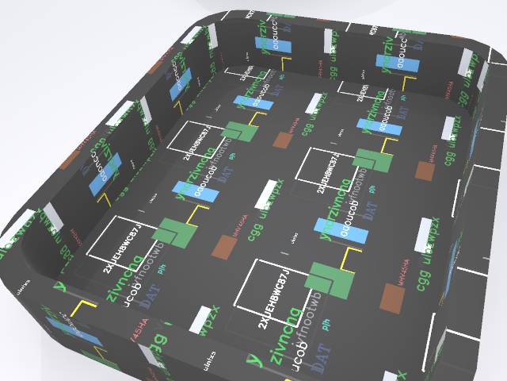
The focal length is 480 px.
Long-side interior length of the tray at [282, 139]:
5.8 inches
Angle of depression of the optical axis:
48°
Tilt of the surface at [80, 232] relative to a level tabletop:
90°
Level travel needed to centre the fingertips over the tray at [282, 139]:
3.2 inches
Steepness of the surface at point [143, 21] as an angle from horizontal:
0°
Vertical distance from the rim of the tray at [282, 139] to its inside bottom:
1.0 inches
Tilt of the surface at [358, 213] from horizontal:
0°
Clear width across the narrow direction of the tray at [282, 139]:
4.8 inches
